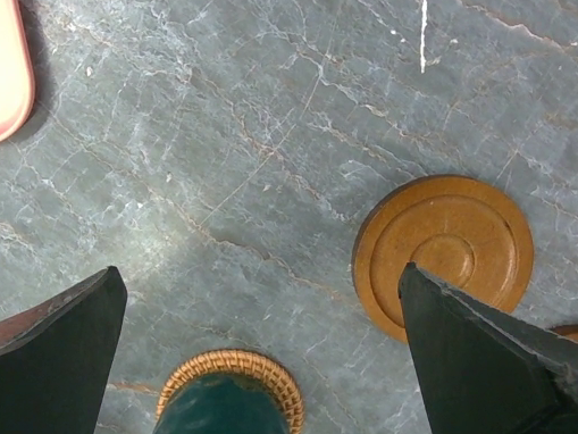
Is pixel (418, 188) less than 0.7 m out from the lens? Answer in JSON.
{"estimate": true}

Depth to pixel (286, 427), please. I need it in m. No need to be exact. Answer in JSON.
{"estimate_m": 0.29}

Pixel (530, 268) or pixel (112, 351): which one is farther away from the camera? Answer in JSON.
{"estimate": "pixel (530, 268)"}

Looking at this photo, what's the depth of pixel (487, 152) (m)? No need to be exact. Answer in JSON.
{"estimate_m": 0.30}

Now find how far pixel (487, 152) is from pixel (14, 188). I need it in m. No need to be exact. Answer in JSON.
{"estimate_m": 0.28}

Range to pixel (14, 188) (m)? No need to be exact. Answer in JSON.
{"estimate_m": 0.28}

From where this photo was taken, how far away is pixel (375, 100) (m)? No need to be exact. Answer in JSON.
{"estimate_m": 0.28}

how far away is pixel (112, 351) from pixel (418, 188)
I need it in m. No need to be exact. Answer in JSON.
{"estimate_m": 0.21}

